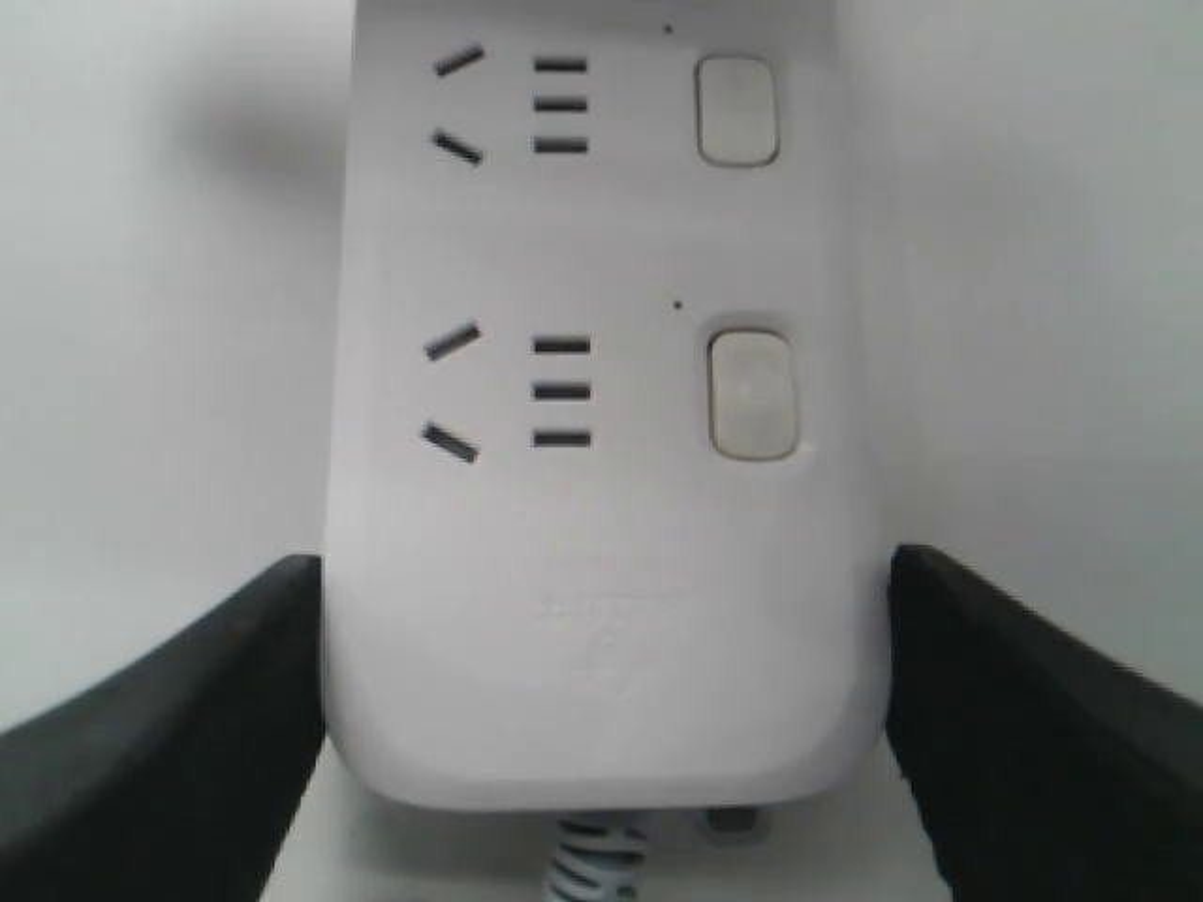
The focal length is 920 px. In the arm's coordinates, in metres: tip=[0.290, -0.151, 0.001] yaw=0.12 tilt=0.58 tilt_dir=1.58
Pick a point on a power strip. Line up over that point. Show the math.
Power strip: at (602, 639)
Spot straight below the gripper: (611, 655)
Error right in the image ≈ -0.003 m
Error up in the image ≈ 0.002 m
Image right, in the arm's axes = (cos(yaw), sin(yaw)) = (cos(0.12), sin(0.12)) = (0.993, 0.120)
Image up, in the arm's axes = (-sin(yaw), cos(yaw)) = (-0.120, 0.993)
Move = error right · image right + error up · image up = -0.003 · (0.993, 0.120) + 0.002 · (-0.120, 0.993) = (-0.003, 0.002) m
Target = tip + move = (0.290, -0.151) + (-0.003, 0.002) = (0.287, -0.149) m
Length of the move = √((-0.003)² + 0.002²) = 0.004 m
Lined up to begin with (within 0.02 m)? 0.004 < 0.02, so yes
